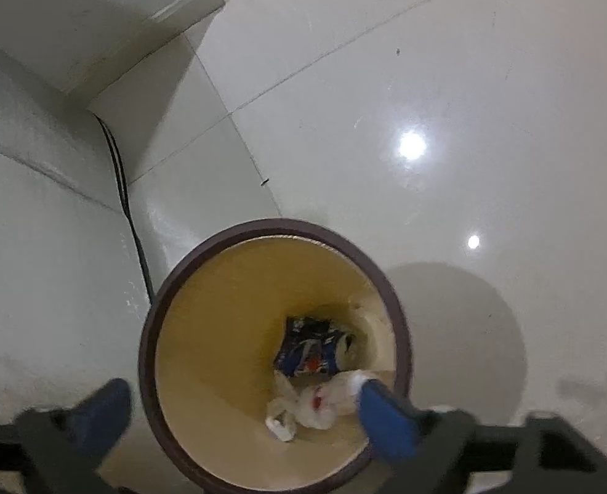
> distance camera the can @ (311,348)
~57.9 cm
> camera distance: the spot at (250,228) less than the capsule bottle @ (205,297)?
not visible
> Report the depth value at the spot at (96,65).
~88.0 cm
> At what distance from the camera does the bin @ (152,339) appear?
~40.4 cm
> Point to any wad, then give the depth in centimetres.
(316,403), 55.4 cm
